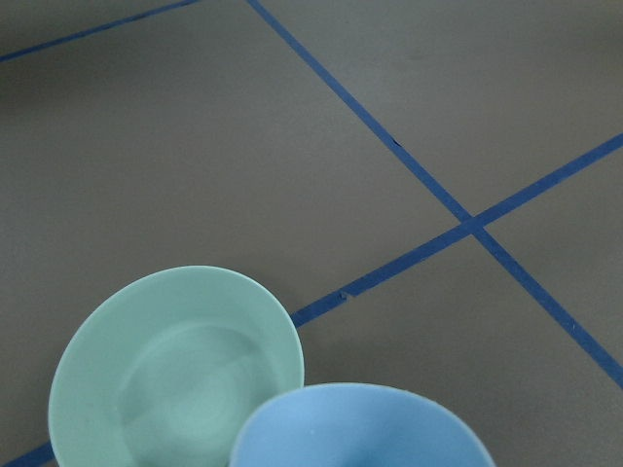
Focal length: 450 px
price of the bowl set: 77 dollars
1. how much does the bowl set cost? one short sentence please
the bowl set costs 77 dollars.
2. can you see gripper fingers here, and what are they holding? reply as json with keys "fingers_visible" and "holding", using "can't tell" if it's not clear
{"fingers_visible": false, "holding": "can't tell"}
3. What's the range from the camera to the point at (101, 368)? Answer in a sentence.
The distance from the camera to the point at (101, 368) is 9.4 inches.
4. Report the depth value at the point at (177, 238). Answer in a sentence.
From the viewpoint of this photo, the point at (177, 238) is 12.4 inches away.
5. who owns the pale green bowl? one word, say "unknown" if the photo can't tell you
unknown
6. i need the depth for the bowl @ (174, 371)
Answer in a sentence.
By my estimate, the bowl @ (174, 371) is 10.0 inches from the camera.
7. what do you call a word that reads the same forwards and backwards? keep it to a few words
it's a palindrome
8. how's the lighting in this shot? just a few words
fairly dim and muted
